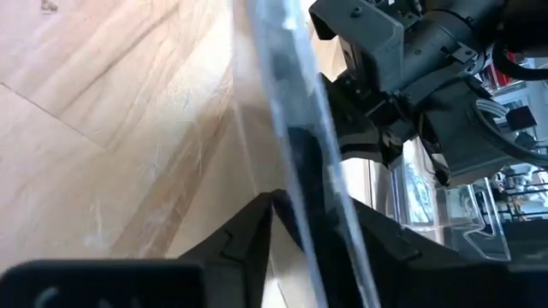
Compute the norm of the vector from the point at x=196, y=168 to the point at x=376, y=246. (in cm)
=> 11.5
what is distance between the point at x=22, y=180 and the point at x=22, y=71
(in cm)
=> 4.3
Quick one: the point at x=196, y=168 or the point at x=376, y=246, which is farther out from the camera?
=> point at x=196, y=168
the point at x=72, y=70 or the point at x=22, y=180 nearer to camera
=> point at x=22, y=180
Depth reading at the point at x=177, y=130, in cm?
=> 15.6
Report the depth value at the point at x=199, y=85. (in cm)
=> 17.7
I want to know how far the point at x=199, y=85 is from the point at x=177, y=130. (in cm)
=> 3.8
